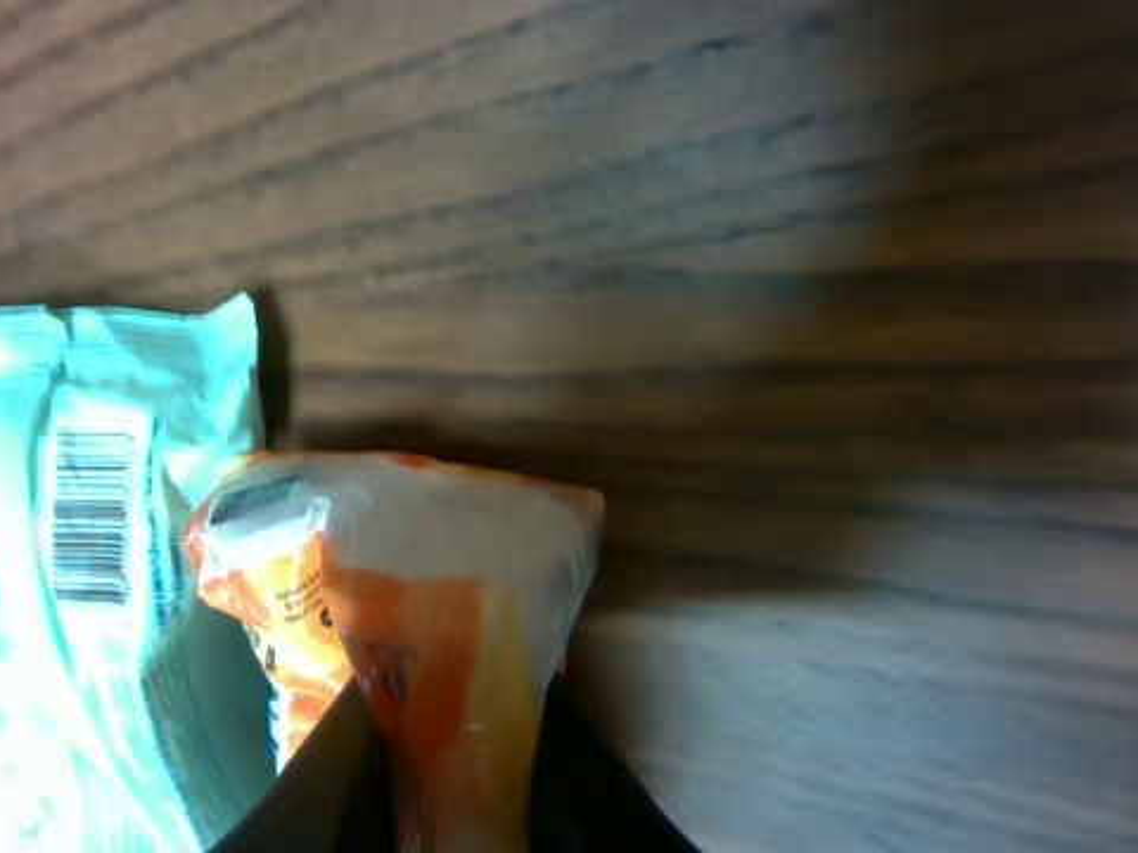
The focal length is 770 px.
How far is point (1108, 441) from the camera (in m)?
0.072
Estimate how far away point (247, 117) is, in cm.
9.6
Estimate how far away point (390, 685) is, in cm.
7.4
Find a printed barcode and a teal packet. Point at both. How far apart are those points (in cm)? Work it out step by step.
Printed barcode: pixel (98, 494), depth ≈ 10.1 cm
Teal packet: pixel (24, 434), depth ≈ 10.2 cm
Gap in the image plane ≈ 1.3 cm
Depth gap = 10.2 - 10.1 = 0.1 cm
Distance = √(gap in the image plane² + depth gap²) = √(1.3² + 0.1²) = 1.3 cm
